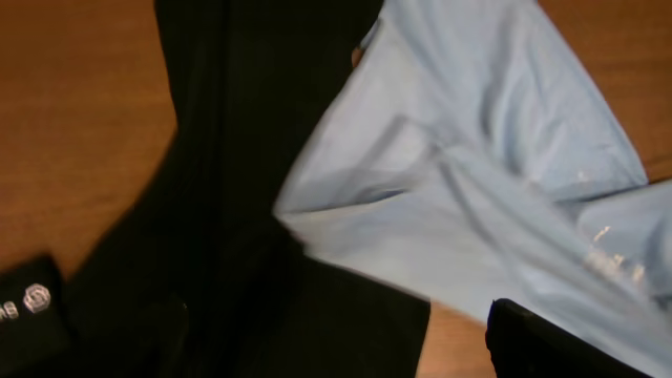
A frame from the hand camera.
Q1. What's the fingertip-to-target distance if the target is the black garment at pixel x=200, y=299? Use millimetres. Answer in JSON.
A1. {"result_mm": 238}

